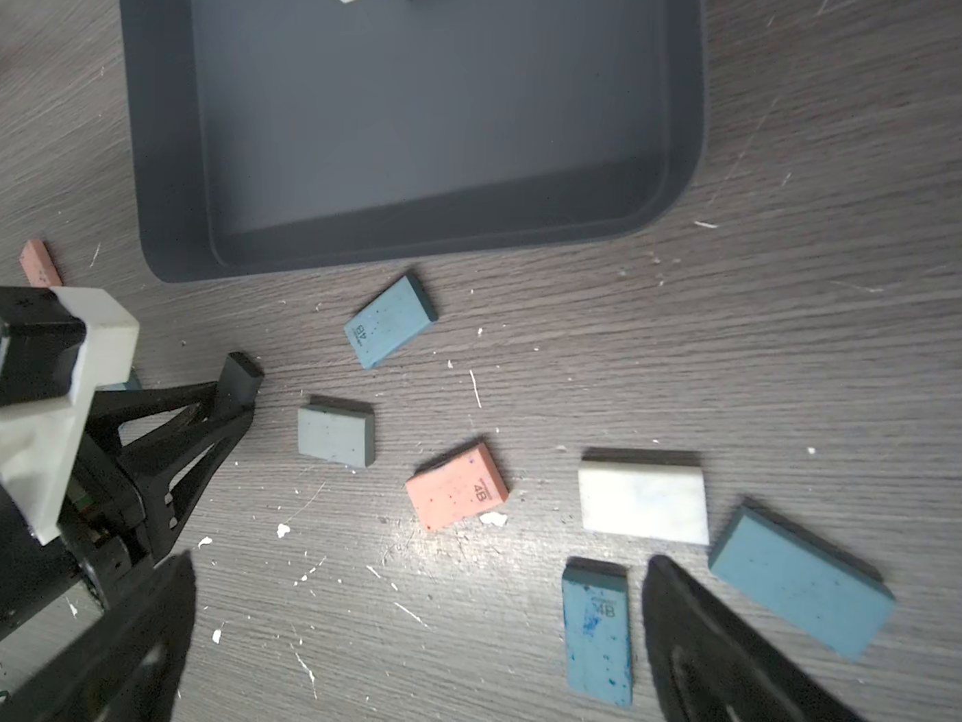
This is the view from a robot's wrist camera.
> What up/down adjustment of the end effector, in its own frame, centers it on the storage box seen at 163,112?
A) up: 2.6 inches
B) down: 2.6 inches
A
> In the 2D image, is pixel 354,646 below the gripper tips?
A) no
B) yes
B
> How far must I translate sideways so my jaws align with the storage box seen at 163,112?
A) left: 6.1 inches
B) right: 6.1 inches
A
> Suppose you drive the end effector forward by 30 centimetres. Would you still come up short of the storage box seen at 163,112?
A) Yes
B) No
B
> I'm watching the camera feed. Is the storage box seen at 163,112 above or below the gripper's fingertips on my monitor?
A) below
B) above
B
